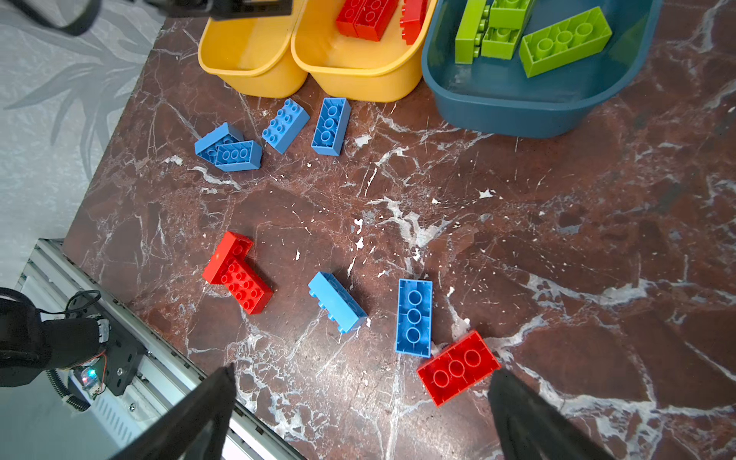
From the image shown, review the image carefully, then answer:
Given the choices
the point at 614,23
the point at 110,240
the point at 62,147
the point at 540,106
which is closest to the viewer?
the point at 540,106

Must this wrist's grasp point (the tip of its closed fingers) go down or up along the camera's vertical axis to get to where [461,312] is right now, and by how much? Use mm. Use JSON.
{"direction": "down", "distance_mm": 23}

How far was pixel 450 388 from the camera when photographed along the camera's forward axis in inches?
8.94

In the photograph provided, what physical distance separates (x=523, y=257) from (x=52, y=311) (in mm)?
762

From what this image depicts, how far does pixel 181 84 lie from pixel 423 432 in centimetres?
63.1

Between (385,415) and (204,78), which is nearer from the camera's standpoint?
(385,415)

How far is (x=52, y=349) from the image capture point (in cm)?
33.9

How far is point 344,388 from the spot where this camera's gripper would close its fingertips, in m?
0.210

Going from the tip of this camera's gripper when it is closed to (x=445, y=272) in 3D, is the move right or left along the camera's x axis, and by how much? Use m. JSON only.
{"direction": "right", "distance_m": 0.089}

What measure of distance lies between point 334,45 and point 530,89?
25.6cm

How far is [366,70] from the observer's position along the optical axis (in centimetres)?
26.5

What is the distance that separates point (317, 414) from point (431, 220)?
0.754 feet

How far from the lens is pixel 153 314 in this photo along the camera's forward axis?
0.390m

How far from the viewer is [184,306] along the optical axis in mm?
374

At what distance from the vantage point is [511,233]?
251 millimetres

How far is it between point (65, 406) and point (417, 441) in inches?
21.86

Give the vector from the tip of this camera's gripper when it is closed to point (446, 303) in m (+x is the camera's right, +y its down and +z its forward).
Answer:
(0.089, 0.016, 0.164)

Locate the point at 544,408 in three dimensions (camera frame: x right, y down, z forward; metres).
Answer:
(0.050, 0.044, 0.070)

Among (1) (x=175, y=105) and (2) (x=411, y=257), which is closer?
(2) (x=411, y=257)

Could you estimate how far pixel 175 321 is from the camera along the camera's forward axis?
37.4cm

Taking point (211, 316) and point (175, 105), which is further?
point (175, 105)

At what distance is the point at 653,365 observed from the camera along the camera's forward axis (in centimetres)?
20.0

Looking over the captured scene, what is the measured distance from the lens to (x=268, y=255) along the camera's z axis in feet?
1.124

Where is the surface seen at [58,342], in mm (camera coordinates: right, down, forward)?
(-402, 139, 346)

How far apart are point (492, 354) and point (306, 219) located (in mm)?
242

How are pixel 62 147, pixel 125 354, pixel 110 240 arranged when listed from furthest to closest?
1. pixel 62 147
2. pixel 110 240
3. pixel 125 354

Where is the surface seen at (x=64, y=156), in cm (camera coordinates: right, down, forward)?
(-61.4, -14.9, 54.2)
